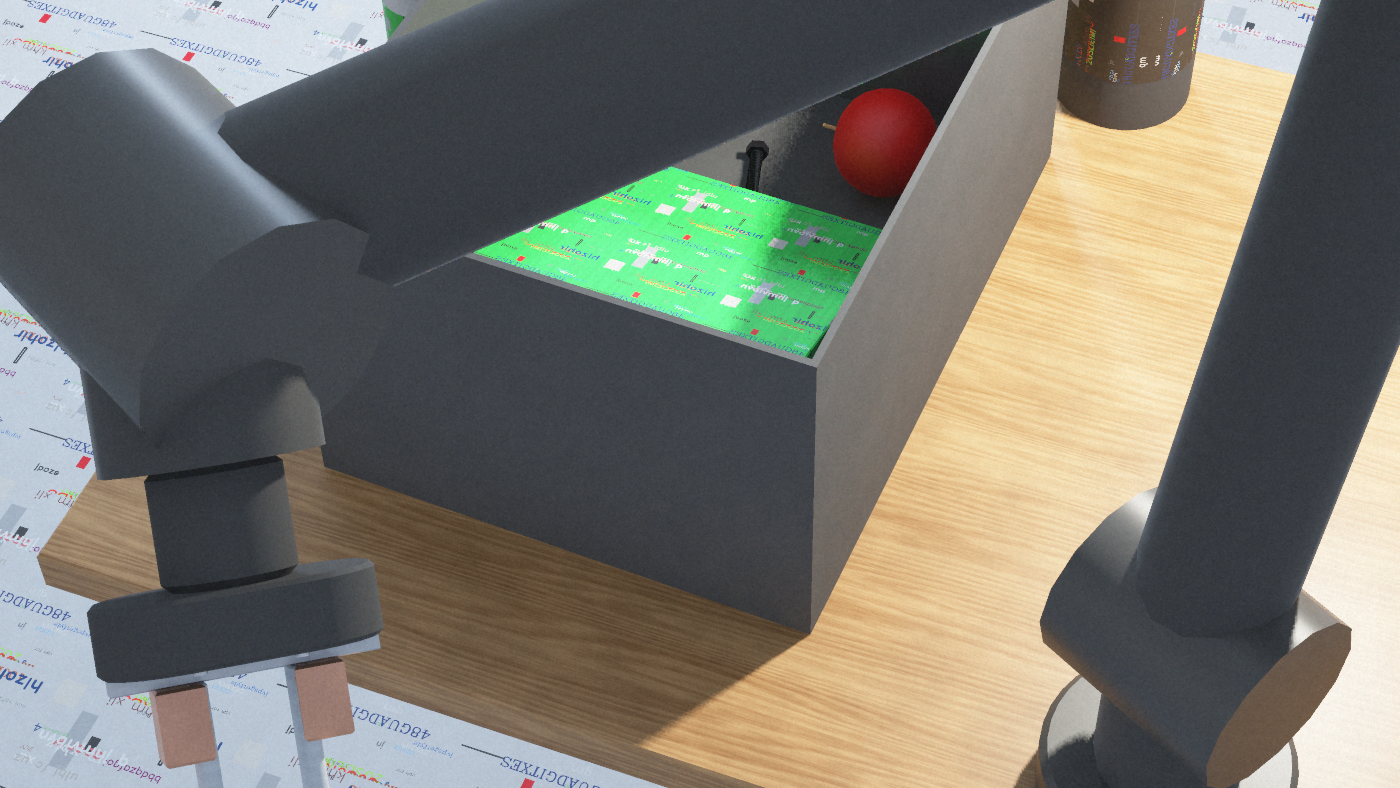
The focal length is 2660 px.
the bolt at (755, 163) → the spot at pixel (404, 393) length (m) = 0.3
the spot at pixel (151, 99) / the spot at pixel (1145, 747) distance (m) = 0.6
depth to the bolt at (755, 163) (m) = 1.7
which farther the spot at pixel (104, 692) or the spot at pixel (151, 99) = spot at pixel (104, 692)
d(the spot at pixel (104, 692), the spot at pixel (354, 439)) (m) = 0.8
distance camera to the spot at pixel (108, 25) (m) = 2.8
